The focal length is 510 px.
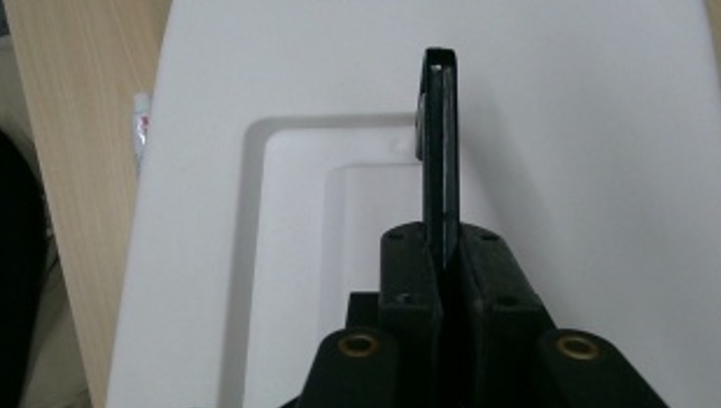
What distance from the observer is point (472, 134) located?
13.7 centimetres

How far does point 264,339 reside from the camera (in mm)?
126

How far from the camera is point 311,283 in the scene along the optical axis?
0.425 ft

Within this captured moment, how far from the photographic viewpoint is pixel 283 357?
12.2cm

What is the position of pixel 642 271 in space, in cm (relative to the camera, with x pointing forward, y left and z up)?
(11.1, -6.4, -1.5)

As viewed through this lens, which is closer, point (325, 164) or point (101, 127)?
point (325, 164)

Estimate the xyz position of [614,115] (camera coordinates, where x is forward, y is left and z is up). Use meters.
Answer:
(0.130, -0.067, 0.023)

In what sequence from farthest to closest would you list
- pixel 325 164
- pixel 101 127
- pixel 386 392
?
pixel 101 127, pixel 325 164, pixel 386 392

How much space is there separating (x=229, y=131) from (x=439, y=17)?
72 millimetres

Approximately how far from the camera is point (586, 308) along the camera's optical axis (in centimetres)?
11.1

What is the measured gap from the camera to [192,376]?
119 millimetres

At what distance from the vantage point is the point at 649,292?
109 mm

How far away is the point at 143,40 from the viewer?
1.312 ft

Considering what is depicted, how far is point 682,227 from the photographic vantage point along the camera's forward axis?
11.4cm

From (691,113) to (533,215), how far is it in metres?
0.049

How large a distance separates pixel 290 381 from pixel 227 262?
0.114 ft

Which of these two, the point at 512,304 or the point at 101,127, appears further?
the point at 101,127

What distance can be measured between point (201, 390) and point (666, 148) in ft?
0.416

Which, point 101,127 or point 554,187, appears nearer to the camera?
point 554,187

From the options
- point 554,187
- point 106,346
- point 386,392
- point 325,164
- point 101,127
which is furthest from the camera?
point 101,127

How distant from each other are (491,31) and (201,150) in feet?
0.300

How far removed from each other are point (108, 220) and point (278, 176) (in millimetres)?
259

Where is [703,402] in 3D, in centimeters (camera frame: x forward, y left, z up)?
(9.6, -6.9, -4.0)
